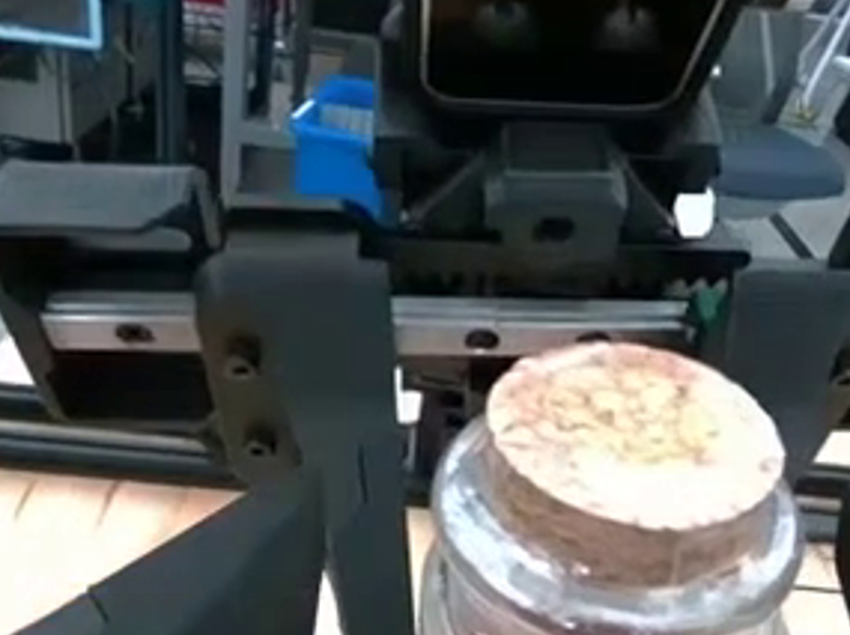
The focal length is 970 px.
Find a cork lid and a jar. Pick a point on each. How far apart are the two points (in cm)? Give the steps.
Cork lid: at (633, 451), depth: about 9.9 cm
Jar: at (615, 555), depth: about 9.3 cm
Offset in the image plane: about 1.0 cm
Depth offset = 9.9 - 9.3 = 0.6 cm
Straight-line distance = sqrt(offset in the image plane^2 + depth offset^2) = sqrt(1.0^2 + 0.6^2) = 1.2 cm
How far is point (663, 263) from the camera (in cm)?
17.2
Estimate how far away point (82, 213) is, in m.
0.146
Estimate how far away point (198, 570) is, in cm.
7.9
